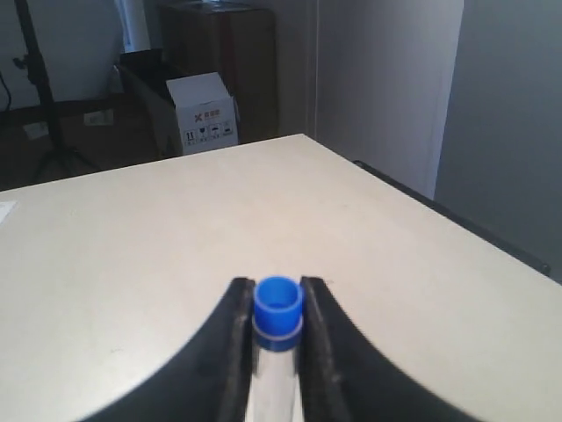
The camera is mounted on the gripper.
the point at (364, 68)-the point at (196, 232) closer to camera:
the point at (196, 232)
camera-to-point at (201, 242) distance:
0.5 metres
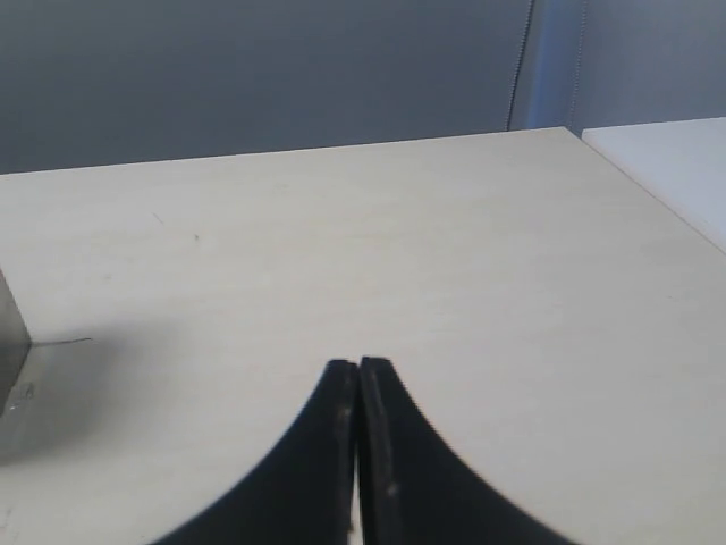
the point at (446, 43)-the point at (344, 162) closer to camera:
the point at (344, 162)
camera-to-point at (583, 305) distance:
0.4 metres
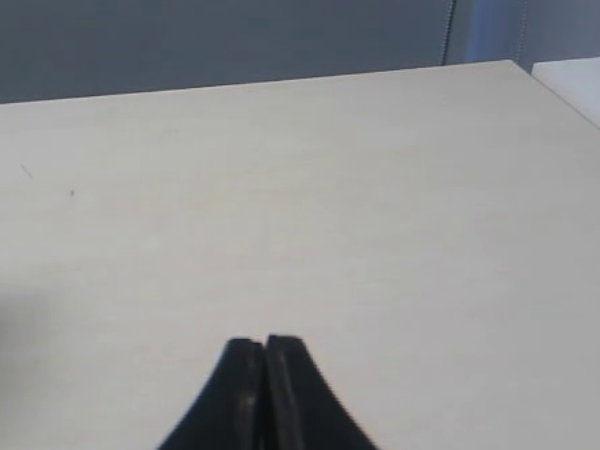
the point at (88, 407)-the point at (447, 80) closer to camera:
the point at (88, 407)
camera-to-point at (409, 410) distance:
0.3 metres
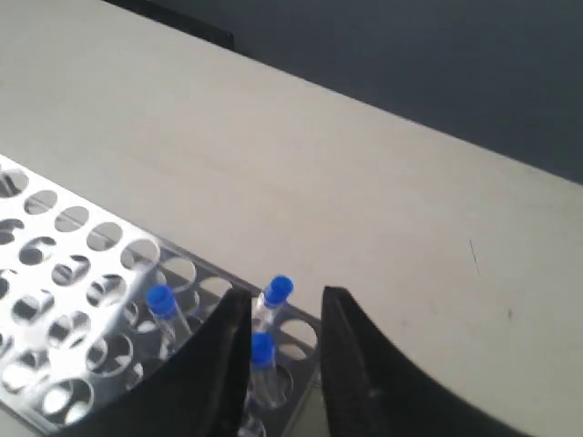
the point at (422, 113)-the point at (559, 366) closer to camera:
the point at (559, 366)
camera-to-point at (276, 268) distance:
0.4 metres
